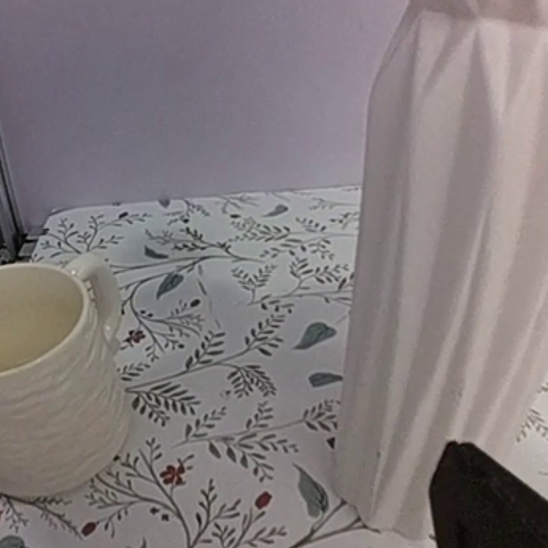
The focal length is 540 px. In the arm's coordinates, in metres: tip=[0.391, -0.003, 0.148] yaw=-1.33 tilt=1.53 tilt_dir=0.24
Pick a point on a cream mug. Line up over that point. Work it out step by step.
Cream mug: at (19, 380)
Where the gripper would land: below the image
Offset right in the image ≈ -0.085 m
Offset up in the image ≈ 0.092 m
Image right, in the arm's axes = (cos(yaw), sin(yaw)) = (cos(-1.33), sin(-1.33)) = (0.238, -0.971)
Image up, in the arm's axes = (-sin(yaw), cos(yaw)) = (0.971, 0.238)
Move = offset right × image right + offset up × image up = -0.085 × (0.238, -0.971) + 0.092 × (0.971, 0.238) = (0.069, 0.104) m
New position = tip + move = (0.391, -0.003) + (0.069, 0.104) = (0.460, 0.101) m
Distance to move = √(0.069² + 0.104²) = 0.125 m
Already lined up (within 0.02 m)? 0.125 ≥ 0.02, so no
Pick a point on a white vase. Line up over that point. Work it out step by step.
White vase: at (485, 245)
Where the gripper would land: below the image
Offset right in the image ≈ 0.074 m
Offset up in the image ≈ 0.052 m
Image right, in the arm's axes = (cos(yaw), sin(yaw)) = (cos(-1.33), sin(-1.33)) = (0.238, -0.971)
Image up, in the arm's axes = (-sin(yaw), cos(yaw)) = (0.971, 0.238)
Move = offset right × image right + offset up × image up = 0.074 × (0.238, -0.971) + 0.052 × (0.971, 0.238) = (0.068, -0.059) m
New position = tip + move = (0.391, -0.003) + (0.068, -0.059) = (0.459, -0.062) m
Distance to move = √(0.068² + (-0.059)²) = 0.090 m
Already lined up (within 0.02 m)? 0.090 ≥ 0.02, so no
